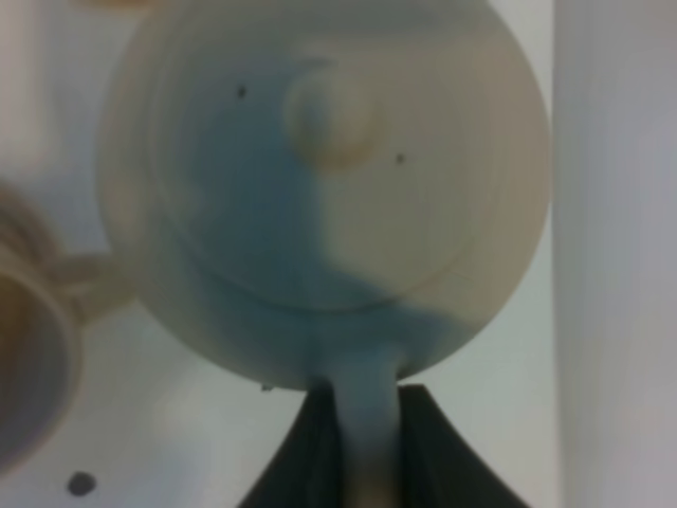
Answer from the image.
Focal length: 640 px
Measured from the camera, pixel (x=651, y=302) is 410 mm away.
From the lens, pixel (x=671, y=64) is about 392 mm away.
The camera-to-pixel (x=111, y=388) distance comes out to 187 mm.
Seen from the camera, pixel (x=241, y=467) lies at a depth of 229 mm.
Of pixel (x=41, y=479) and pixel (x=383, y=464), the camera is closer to pixel (x=383, y=464).
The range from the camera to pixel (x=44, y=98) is 158 mm.
